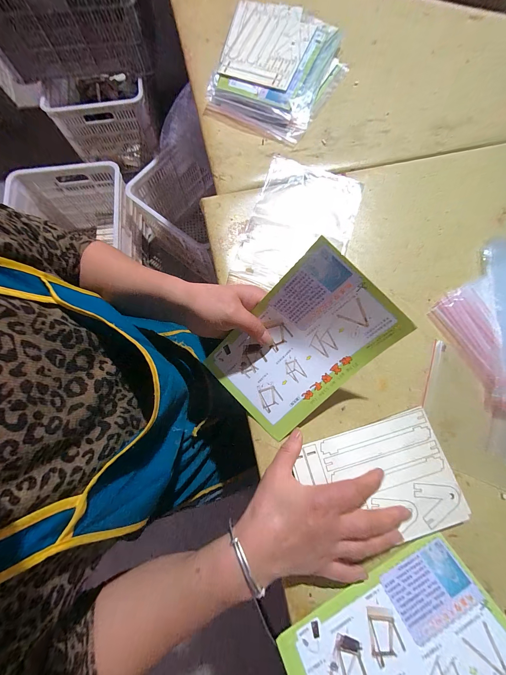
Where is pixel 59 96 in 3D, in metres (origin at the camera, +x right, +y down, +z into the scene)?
(-0.857, -1.066, 1.125)

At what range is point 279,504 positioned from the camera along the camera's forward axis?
0.843ft

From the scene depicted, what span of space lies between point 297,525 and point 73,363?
259 millimetres

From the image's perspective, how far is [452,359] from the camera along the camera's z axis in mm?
352

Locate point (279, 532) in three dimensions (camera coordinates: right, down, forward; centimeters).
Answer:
(2.6, 18.8, 24.5)

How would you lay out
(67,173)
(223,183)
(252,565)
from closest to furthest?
(252,565) < (223,183) < (67,173)

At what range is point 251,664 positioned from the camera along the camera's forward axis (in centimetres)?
91.2

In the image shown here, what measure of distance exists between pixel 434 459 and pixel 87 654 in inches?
15.85

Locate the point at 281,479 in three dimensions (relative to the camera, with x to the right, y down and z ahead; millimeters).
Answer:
(30, 152, 273)

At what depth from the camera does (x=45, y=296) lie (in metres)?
0.23

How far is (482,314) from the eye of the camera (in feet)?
1.16

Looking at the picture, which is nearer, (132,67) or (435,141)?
(435,141)

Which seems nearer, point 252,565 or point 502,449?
point 252,565

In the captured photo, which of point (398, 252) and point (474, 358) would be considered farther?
point (398, 252)

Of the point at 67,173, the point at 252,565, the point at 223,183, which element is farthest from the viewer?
the point at 67,173

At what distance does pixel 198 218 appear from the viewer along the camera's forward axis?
4.067 ft

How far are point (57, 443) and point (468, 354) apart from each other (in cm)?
47.5

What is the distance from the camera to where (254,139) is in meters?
0.45

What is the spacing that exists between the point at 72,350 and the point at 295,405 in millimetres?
243

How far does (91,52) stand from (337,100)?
1162 mm

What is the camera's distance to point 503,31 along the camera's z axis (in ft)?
1.74

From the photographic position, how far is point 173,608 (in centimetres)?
24.2

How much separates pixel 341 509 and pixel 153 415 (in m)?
0.21
